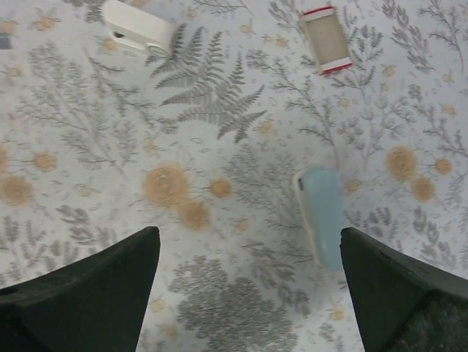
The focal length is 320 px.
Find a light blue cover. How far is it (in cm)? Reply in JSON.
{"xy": [319, 184], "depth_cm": 30.0}
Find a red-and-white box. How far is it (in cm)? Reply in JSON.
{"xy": [323, 29], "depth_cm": 35.0}
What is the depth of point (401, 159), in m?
0.365
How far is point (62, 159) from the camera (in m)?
0.309
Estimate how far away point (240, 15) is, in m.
0.339
